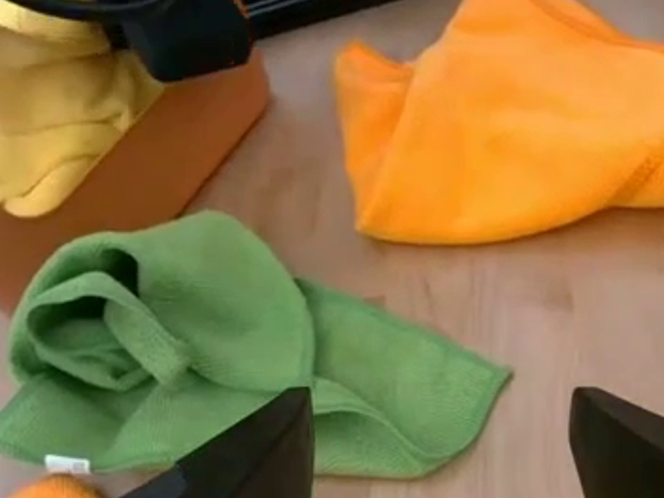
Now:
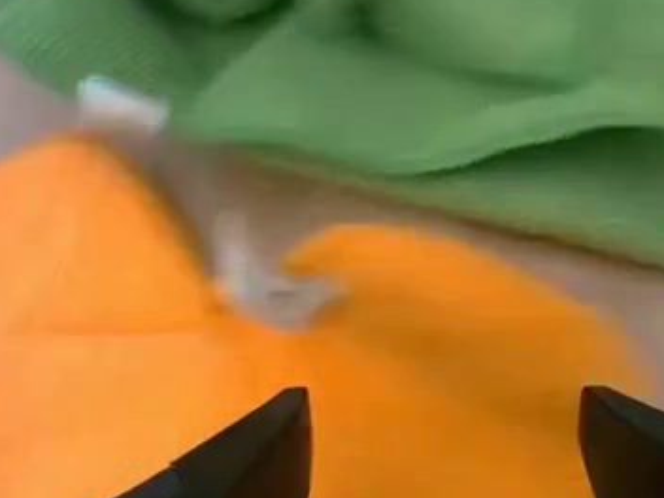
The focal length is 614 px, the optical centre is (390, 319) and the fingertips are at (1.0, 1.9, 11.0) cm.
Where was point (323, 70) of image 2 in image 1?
[177, 411]
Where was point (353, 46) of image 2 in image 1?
[194, 390]
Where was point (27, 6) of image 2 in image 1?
[15, 420]
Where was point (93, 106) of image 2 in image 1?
[53, 466]
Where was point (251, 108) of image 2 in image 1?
[142, 443]
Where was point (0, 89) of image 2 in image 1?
[0, 462]
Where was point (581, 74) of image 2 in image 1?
[312, 381]
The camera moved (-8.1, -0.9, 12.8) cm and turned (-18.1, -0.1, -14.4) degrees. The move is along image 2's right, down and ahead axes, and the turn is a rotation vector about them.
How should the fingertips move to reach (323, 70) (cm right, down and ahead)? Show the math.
In image 1: (177, 411)
Lens distortion: small
Without the rotation = (177, 411) rotated by (18.1, 0.1, 14.4) degrees = (183, 160)
Shift in x = 183 − 323 = -140 px
Pixels from centre = 183 − 390 = -207 px
Depth = (focal length × move right − pixels from centre × move ahead) ÷ shift = (614 × (-8.1) − (-207) × 12.8) ÷ (-140) = (-4973.4 − (-2649.6)) ÷ (-140) = -2323.8 ÷ (-140) = 16.6 cm
Right of the camera = (x − centre x) × depth ÷ focal length = (323 − 390) × 16.6 ÷ 614 = -1.8 cm
Down from the camera = (y − centre y) × depth ÷ focal length = (70 − 319) × 16.6 ÷ 614 = -6.7 cm
Offset = (right, down, depth) − fingertips = (-1.8, -6.7, 16.6) − (1.0, 1.9, 11.0) = (-2.8, -8.6, 5.6) cm
Is that point where the fingertips would close? no
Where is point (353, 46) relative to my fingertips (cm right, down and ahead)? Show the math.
In image 1: (194, 390)
Lens distortion: small
Without the rotation = (194, 390) rotated by (18.1, 0.1, 14.4) degrees = (203, 143)
Shift in x = 203 − 353 = -150 px
Pixels from centre = 203 − 390 = -187 px
Depth = (focal length × move right − pixels from centre × move ahead) ÷ shift = (614 × (-8.1) − (-187) × 12.8) ÷ (-150) = (-4973.4 − (-2393.6)) ÷ (-150) = -2579.8 ÷ (-150) = 17.2 cm
Right of the camera = (x − centre x) × depth ÷ focal length = (353 − 390) × 17.2 ÷ 614 = -1.0 cm
Down from the camera = (y − centre y) × depth ÷ focal length = (46 − 319) × 17.2 ÷ 614 = -7.6 cm
Offset = (right, down, depth) − fingertips = (-1.0, -7.6, 17.2) − (1.0, 1.9, 11.0) = (-2.0, -9.5, 6.2) cm
Is that point where the fingertips would close? no
